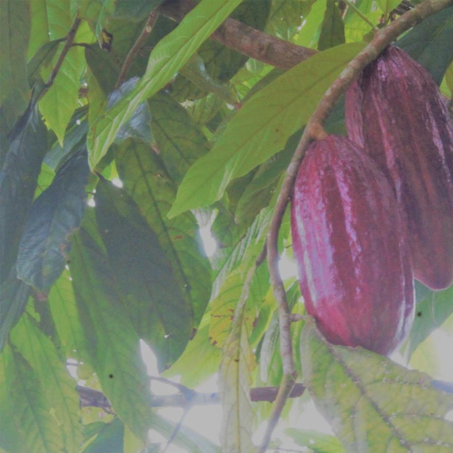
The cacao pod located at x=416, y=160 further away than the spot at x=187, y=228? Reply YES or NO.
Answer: NO
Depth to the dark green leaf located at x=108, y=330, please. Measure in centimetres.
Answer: 110 cm
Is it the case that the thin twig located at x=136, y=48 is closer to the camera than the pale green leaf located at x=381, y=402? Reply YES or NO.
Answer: NO
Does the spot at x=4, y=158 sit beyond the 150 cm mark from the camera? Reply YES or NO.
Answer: NO
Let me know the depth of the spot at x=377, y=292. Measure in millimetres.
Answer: 730 mm
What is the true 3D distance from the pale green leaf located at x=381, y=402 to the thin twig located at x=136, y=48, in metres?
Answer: 0.49 m
